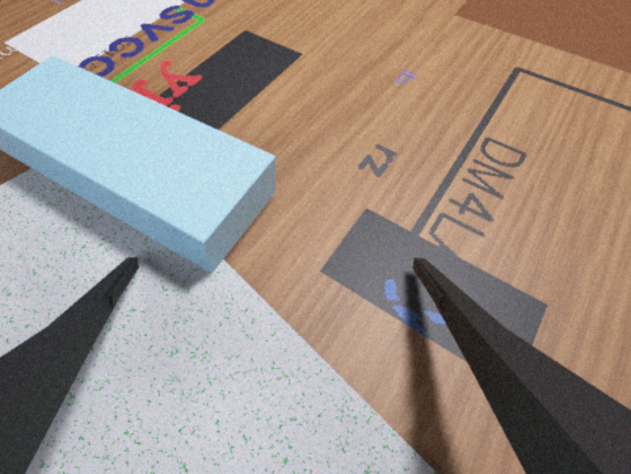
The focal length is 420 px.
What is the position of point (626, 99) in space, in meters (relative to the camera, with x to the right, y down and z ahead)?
(0.161, -0.073, 0.235)

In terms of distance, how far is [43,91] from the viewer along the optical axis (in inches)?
6.73

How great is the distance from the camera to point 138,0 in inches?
10.23

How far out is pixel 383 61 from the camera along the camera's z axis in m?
0.24

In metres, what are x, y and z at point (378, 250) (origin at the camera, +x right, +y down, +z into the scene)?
(0.024, 0.005, 0.173)

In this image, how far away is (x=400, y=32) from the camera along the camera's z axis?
257mm

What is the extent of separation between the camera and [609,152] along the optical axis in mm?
212

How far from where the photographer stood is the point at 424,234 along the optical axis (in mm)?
179

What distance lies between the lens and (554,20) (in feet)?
0.89

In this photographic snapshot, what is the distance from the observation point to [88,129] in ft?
0.53
